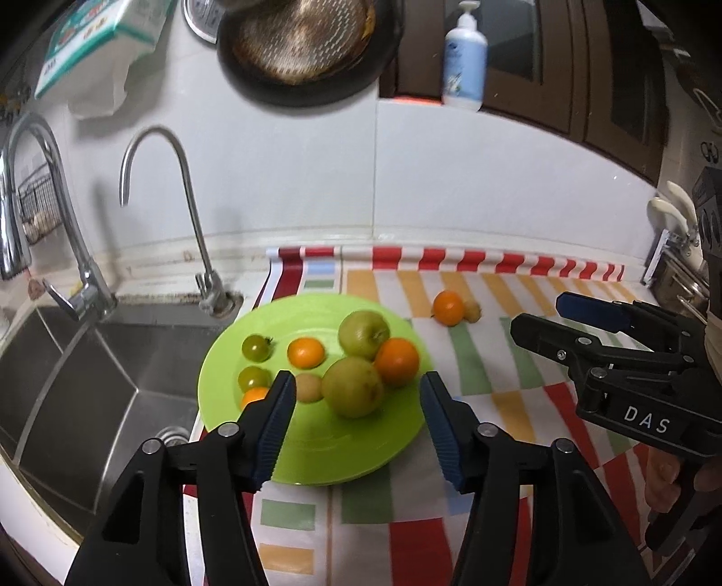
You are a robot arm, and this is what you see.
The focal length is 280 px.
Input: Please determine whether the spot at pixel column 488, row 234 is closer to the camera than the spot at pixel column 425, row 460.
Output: nope
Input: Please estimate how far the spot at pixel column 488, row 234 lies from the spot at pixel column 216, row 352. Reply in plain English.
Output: Taking depth into account, the spot at pixel column 488, row 234 and the spot at pixel column 216, row 352 are 42 cm apart.
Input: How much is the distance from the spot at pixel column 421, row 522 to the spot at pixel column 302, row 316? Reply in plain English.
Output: The estimated distance from the spot at pixel column 302, row 316 to the spot at pixel column 421, row 522 is 24 cm.
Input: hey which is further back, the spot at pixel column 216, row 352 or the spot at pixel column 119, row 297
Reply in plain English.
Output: Between the spot at pixel column 216, row 352 and the spot at pixel column 119, row 297, the object deeper in the scene is the spot at pixel column 119, row 297.
